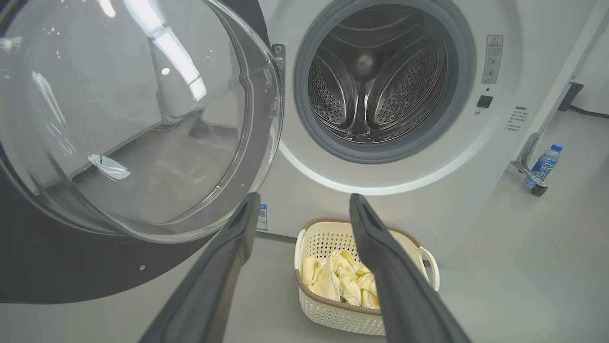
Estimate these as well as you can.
Find the depth of the basket at pixel column 333, row 309.
a) 10.4 inches b) 16.8 inches c) 27.1 inches
b) 16.8 inches
Is it point column 202, row 225 or point column 375, row 178 that's farther from the camera?
a) point column 202, row 225 b) point column 375, row 178
b) point column 375, row 178
How far from the camera would you say point column 431, row 65 is?
a) 16.7 inches b) 23.6 inches
a) 16.7 inches
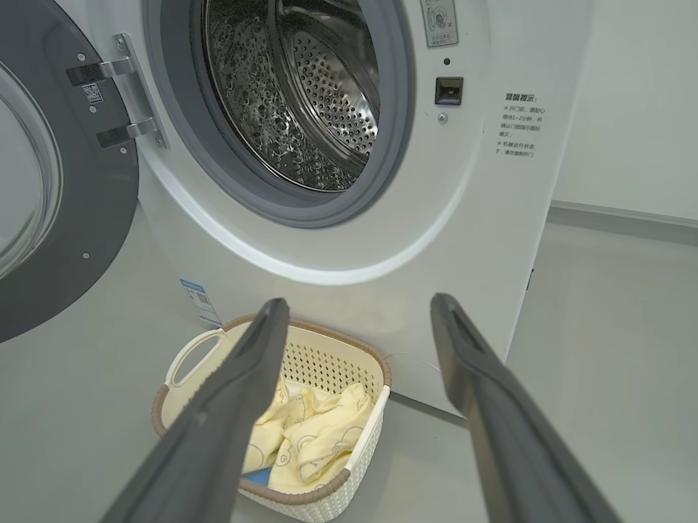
Find the depth of the metal hinge at pixel column 140, row 86.
a) 17.4 inches b) 25.3 inches
a) 17.4 inches
Is it point column 249, row 242 or point column 56, row 179 that's farther from the camera?
a) point column 249, row 242 b) point column 56, row 179
a) point column 249, row 242
How far from the camera would you say point column 139, row 26 is?
a) 15.7 inches b) 9.8 inches
a) 15.7 inches
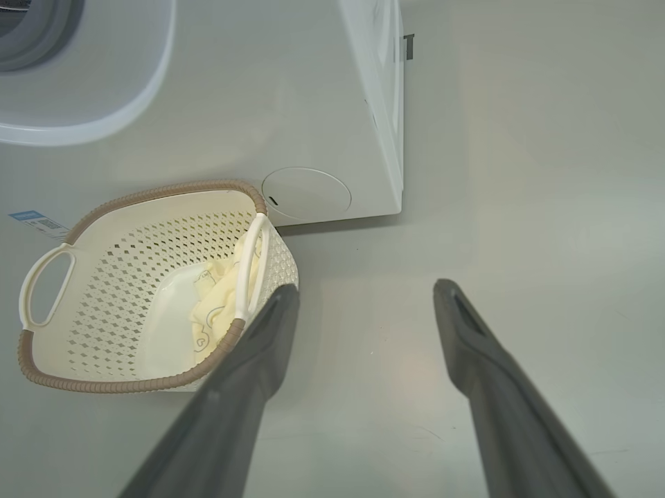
Find the depth of the washing machine at pixel column 237, row 104.
a) 22.0 inches b) 40.6 inches c) 11.9 inches d) 75.0 inches
c) 11.9 inches
Is it point column 13, row 301 or the blue sticker at pixel column 34, row 222 that's farther from the camera?
a) point column 13, row 301 b) the blue sticker at pixel column 34, row 222
a) point column 13, row 301
How far from the camera would you say point column 181, row 300 is?
a) 67.7 inches b) 36.9 inches c) 124.1 inches d) 20.1 inches
d) 20.1 inches
